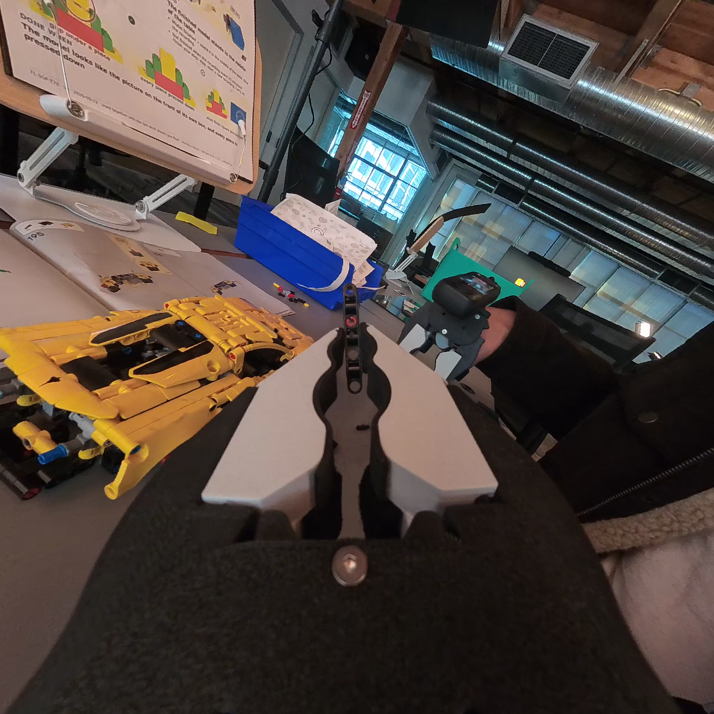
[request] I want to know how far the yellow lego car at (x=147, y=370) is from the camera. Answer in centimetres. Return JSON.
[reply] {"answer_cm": 17.0}
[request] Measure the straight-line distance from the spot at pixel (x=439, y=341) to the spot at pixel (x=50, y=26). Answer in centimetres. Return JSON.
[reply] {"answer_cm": 48.3}
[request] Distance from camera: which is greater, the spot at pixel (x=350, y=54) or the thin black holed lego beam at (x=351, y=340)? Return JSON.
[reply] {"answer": "spot at pixel (x=350, y=54)"}
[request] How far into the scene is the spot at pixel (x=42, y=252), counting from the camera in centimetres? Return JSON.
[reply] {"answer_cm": 28.2}
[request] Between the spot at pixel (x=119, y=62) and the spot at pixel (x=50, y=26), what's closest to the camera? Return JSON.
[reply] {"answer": "spot at pixel (x=50, y=26)"}
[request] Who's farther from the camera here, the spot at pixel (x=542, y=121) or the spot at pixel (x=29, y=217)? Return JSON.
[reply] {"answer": "spot at pixel (x=542, y=121)"}
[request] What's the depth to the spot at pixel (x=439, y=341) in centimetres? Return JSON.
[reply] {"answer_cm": 39.6}
